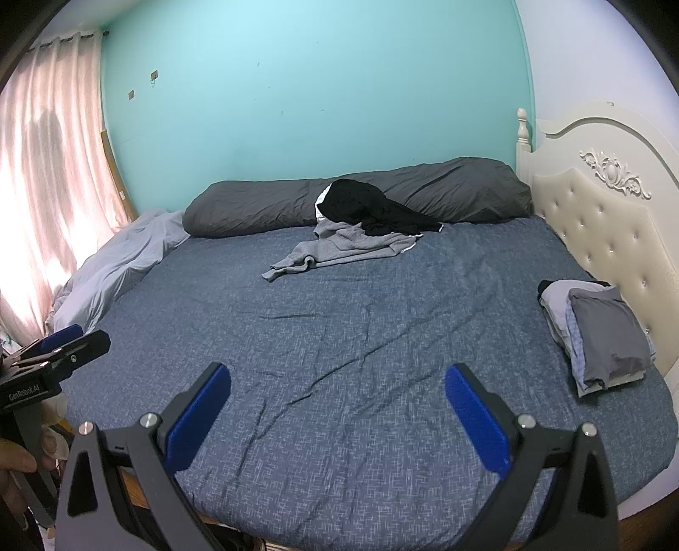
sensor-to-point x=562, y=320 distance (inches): 17.9
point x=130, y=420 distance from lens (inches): 17.7
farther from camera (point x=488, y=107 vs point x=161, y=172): point x=161, y=172
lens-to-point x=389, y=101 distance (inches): 41.5
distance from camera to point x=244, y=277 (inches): 37.3
